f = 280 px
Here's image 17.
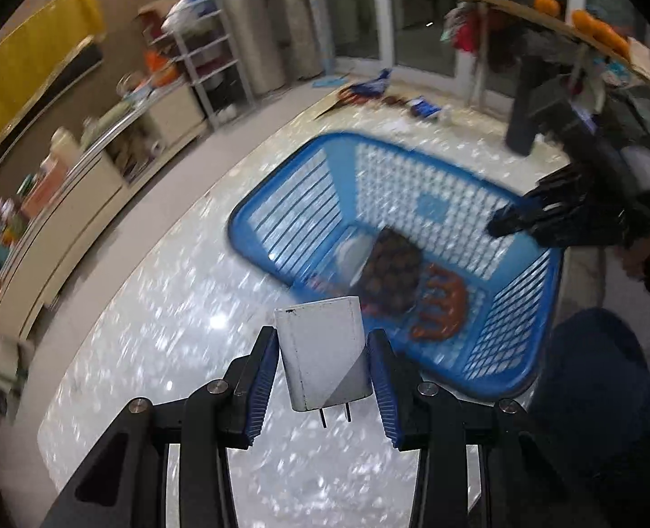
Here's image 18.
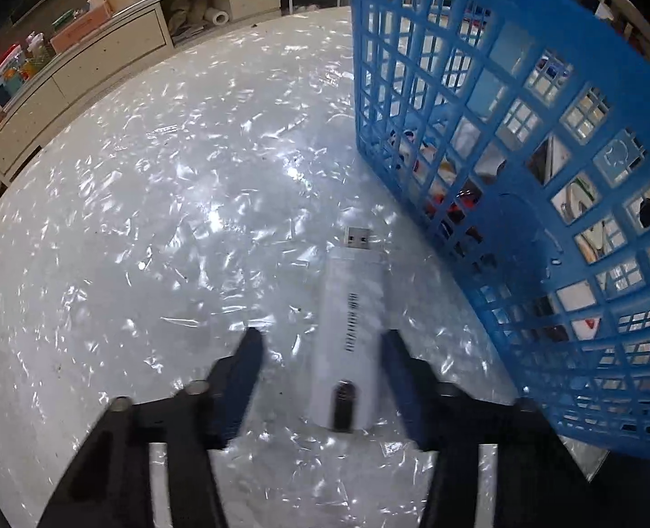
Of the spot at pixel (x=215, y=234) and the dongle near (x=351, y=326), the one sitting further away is the spot at pixel (x=215, y=234).
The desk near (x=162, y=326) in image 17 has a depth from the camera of 34.7 cm.
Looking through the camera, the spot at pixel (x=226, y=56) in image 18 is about 22.1 cm away.
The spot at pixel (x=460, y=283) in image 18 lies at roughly 13.9 cm from the camera.
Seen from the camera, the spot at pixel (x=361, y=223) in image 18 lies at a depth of 15.3 cm.
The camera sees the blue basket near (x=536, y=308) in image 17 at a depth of 17.0 cm.
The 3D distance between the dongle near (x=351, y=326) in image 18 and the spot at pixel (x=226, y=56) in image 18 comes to 29.2 cm.
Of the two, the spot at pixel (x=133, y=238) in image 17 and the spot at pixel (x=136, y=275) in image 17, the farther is the spot at pixel (x=133, y=238) in image 17.
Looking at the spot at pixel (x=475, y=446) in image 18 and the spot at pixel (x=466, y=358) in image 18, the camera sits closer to the spot at pixel (x=475, y=446) in image 18.
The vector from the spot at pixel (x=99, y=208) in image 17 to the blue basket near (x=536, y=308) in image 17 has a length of 167.4 cm.
